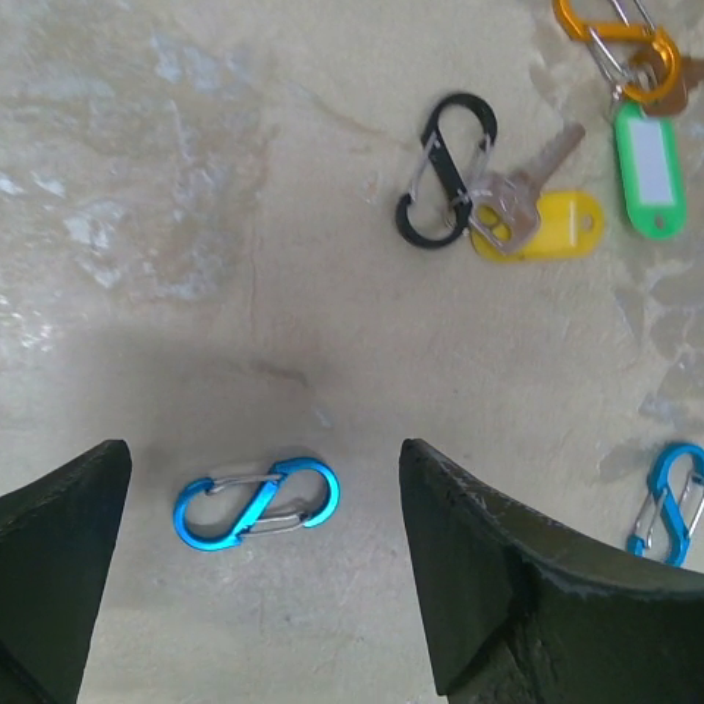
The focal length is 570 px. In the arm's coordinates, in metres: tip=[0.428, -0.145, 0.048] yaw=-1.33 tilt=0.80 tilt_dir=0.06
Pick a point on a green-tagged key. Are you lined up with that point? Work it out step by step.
Green-tagged key: pixel (650, 169)
Spot straight below the gripper: (249, 432)
Error right in the image ≈ 0.132 m
Error up in the image ≈ 0.086 m
Image right, in the arm's axes = (cos(yaw), sin(yaw)) = (cos(-1.33), sin(-1.33)) = (0.238, -0.971)
Image up, in the arm's axes = (-sin(yaw), cos(yaw)) = (0.971, 0.238)
Move = error right × image right + error up × image up = 0.132 × (0.238, -0.971) + 0.086 × (0.971, 0.238) = (0.115, -0.108) m
New position = tip + move = (0.428, -0.145) + (0.115, -0.108) = (0.543, -0.253) m
Length of the move = √(0.115² + (-0.108)²) = 0.158 m
Lined up (within 0.02 m)? 0.158 ≥ 0.02, so no
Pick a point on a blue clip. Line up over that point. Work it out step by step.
Blue clip: pixel (253, 517)
Spot straight below the gripper: (249, 432)
Error right in the image ≈ 0.001 m
Error up in the image ≈ -0.026 m
Image right, in the arm's axes = (cos(yaw), sin(yaw)) = (cos(-1.33), sin(-1.33)) = (0.238, -0.971)
Image up, in the arm's axes = (-sin(yaw), cos(yaw)) = (0.971, 0.238)
Move = error right × image right + error up × image up = 0.001 × (0.238, -0.971) + (-0.026) × (0.971, 0.238) = (-0.025, -0.007) m
New position = tip + move = (0.428, -0.145) + (-0.025, -0.007) = (0.403, -0.152) m
Length of the move = √((-0.025)² + (-0.007)²) = 0.026 m
Lined up before moving (within 0.02 m)? 0.026 ≥ 0.02, so no
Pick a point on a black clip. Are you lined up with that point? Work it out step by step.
Black clip: pixel (436, 150)
Spot straight below the gripper: (249, 432)
Error right in the image ≈ 0.056 m
Error up in the image ≈ 0.087 m
Image right, in the arm's axes = (cos(yaw), sin(yaw)) = (cos(-1.33), sin(-1.33)) = (0.238, -0.971)
Image up, in the arm's axes = (-sin(yaw), cos(yaw)) = (0.971, 0.238)
Move = error right × image right + error up × image up = 0.056 × (0.238, -0.971) + 0.087 × (0.971, 0.238) = (0.098, -0.034) m
New position = tip + move = (0.428, -0.145) + (0.098, -0.034) = (0.526, -0.179) m
Length of the move = √(0.098² + (-0.034)²) = 0.104 m
Lined up (within 0.02 m)? 0.104 ≥ 0.02, so no
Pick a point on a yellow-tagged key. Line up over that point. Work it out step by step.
Yellow-tagged key: pixel (569, 233)
Spot straight below the gripper: (249, 432)
Error right in the image ≈ 0.106 m
Error up in the image ≈ 0.064 m
Image right, in the arm's axes = (cos(yaw), sin(yaw)) = (cos(-1.33), sin(-1.33)) = (0.238, -0.971)
Image up, in the arm's axes = (-sin(yaw), cos(yaw)) = (0.971, 0.238)
Move = error right × image right + error up × image up = 0.106 × (0.238, -0.971) + 0.064 × (0.971, 0.238) = (0.087, -0.088) m
New position = tip + move = (0.428, -0.145) + (0.087, -0.088) = (0.515, -0.233) m
Length of the move = √(0.087² + (-0.088)²) = 0.124 m
Lined up before moving (within 0.02 m)? 0.124 ≥ 0.02, so no
